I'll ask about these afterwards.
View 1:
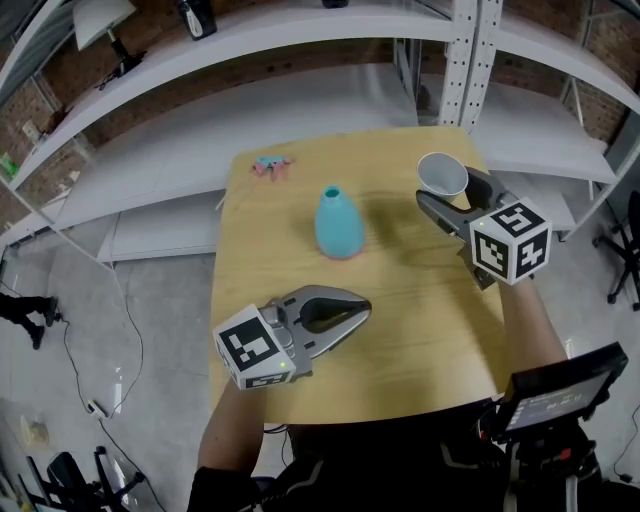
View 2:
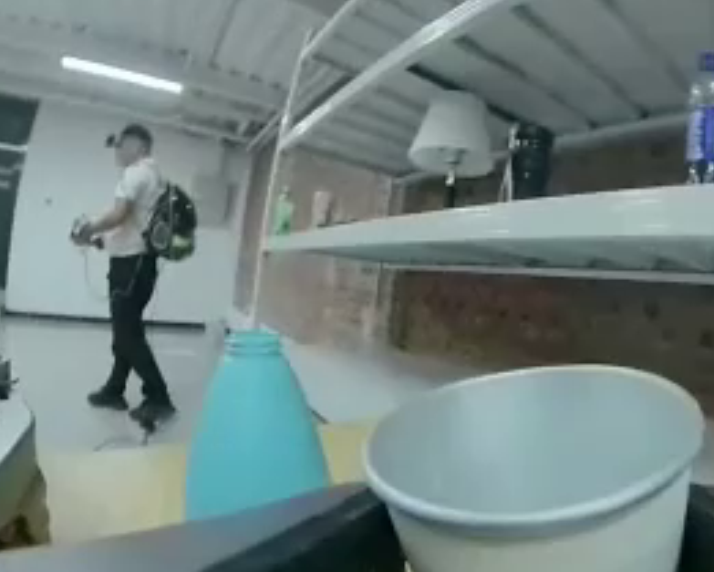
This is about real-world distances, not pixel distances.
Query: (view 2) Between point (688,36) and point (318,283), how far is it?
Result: Around 2.7m, point to point.
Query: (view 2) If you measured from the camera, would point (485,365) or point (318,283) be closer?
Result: The nearer one is point (485,365).
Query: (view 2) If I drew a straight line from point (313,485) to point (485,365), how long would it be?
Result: Best guess: 1.3m.
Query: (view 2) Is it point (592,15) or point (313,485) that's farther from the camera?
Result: Probably point (592,15).
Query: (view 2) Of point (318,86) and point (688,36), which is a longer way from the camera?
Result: It would be point (318,86).
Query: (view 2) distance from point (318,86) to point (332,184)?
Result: Approximately 1.2m.
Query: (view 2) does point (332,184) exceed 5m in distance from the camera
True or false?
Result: False.
